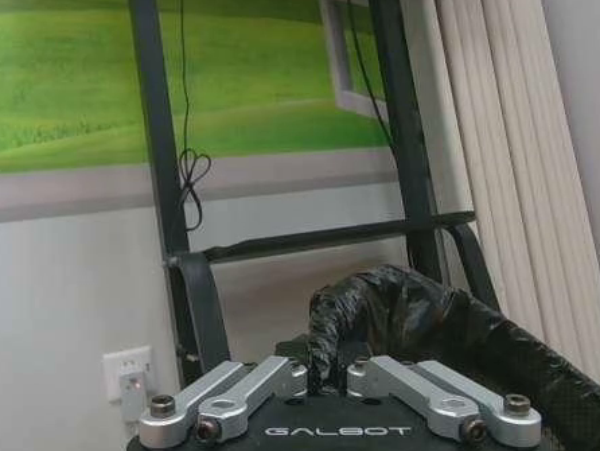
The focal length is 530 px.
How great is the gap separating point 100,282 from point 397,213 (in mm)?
659

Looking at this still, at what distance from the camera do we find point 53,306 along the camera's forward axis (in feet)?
2.982

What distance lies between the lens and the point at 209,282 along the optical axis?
768 mm

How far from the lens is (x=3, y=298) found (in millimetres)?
880

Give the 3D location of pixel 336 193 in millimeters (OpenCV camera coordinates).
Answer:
(81, -70, 1164)

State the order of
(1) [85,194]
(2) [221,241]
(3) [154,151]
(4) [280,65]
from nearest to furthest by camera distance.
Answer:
(3) [154,151] → (1) [85,194] → (2) [221,241] → (4) [280,65]

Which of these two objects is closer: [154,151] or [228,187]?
[154,151]

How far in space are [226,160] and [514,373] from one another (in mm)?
845

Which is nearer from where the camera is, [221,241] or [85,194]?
[85,194]

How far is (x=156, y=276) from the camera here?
986 millimetres

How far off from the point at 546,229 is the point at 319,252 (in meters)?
0.526

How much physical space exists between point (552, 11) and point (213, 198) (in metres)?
0.956

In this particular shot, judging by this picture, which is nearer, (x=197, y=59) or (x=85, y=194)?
(x=85, y=194)

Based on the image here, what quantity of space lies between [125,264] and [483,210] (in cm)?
73.9

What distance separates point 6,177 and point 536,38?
1.183 metres

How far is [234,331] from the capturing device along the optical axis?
1.031m

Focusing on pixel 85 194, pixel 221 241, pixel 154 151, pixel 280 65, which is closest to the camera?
pixel 154 151

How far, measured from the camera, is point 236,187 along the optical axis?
1.072 m

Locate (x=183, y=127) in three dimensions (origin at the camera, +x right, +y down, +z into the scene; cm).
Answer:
(-22.9, -19.3, 104.2)

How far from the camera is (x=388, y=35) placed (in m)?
1.123

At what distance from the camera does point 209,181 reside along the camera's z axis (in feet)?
3.452

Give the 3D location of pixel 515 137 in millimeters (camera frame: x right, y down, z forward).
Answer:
(490, -198, 1203)

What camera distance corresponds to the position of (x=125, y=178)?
0.986 m
